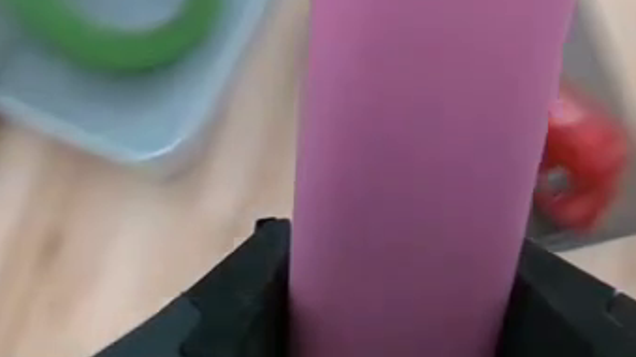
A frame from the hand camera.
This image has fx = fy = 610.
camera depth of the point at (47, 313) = 13 in
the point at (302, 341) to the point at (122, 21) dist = 13 in
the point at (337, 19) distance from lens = 3 in
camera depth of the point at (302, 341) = 3 in
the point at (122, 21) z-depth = 14 in
